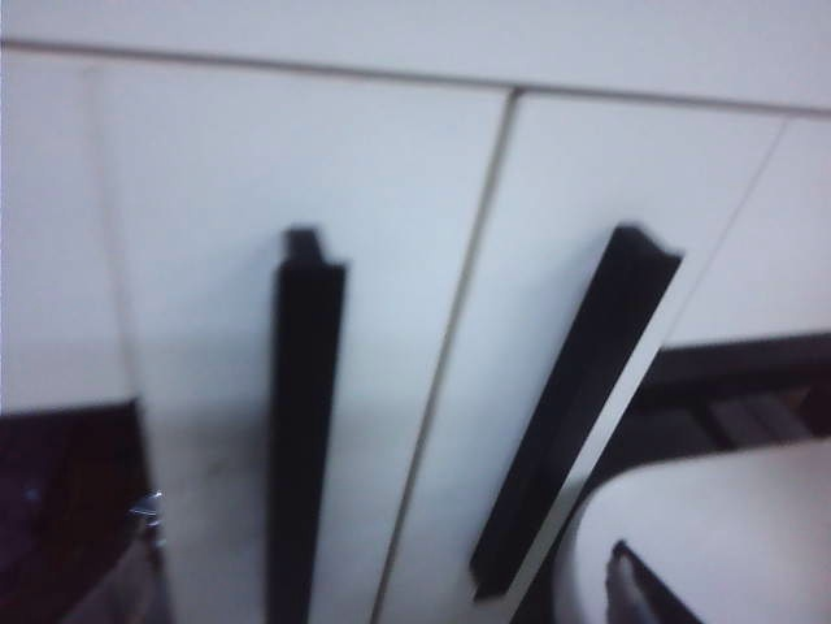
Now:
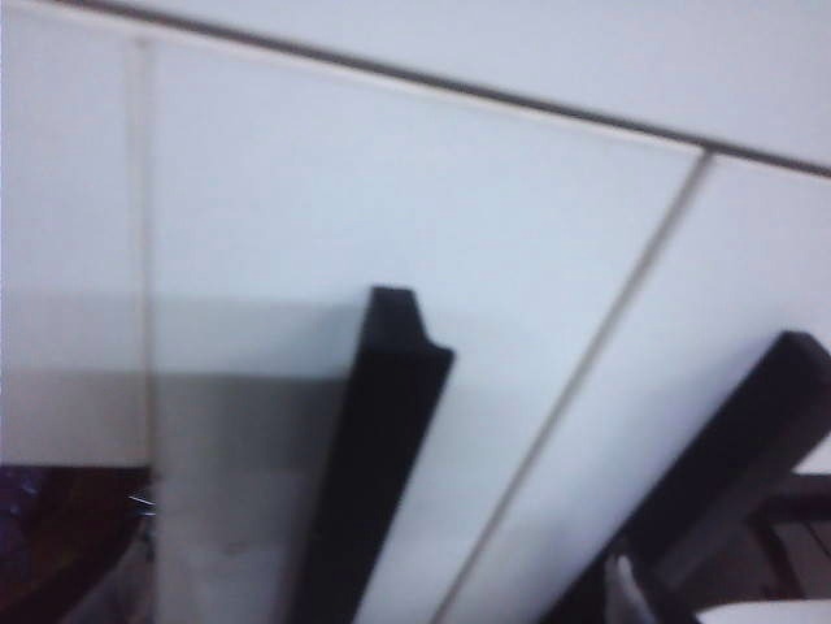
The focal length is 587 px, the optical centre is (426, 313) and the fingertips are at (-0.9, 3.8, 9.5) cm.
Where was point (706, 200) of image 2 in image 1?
[522, 134]
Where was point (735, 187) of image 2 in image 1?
[547, 118]
